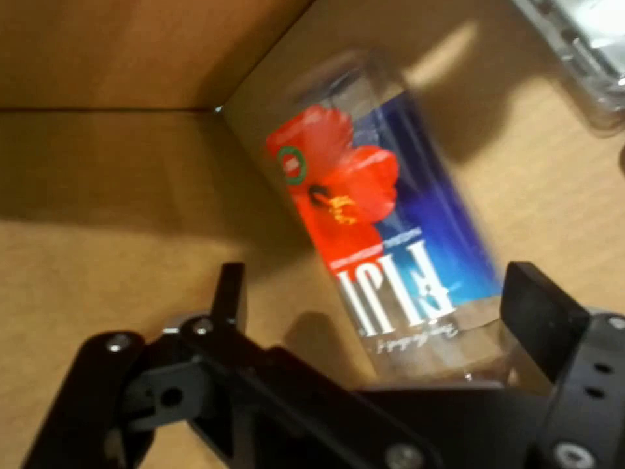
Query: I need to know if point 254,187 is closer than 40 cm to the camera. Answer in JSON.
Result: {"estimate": true}
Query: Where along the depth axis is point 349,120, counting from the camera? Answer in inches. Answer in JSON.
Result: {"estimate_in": 7.2}
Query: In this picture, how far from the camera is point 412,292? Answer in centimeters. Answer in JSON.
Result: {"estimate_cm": 18.7}
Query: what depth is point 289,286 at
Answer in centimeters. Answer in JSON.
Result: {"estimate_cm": 22.2}
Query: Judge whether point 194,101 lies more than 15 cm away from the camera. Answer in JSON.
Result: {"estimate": true}
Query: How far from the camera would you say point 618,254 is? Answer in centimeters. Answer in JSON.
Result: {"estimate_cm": 20.6}
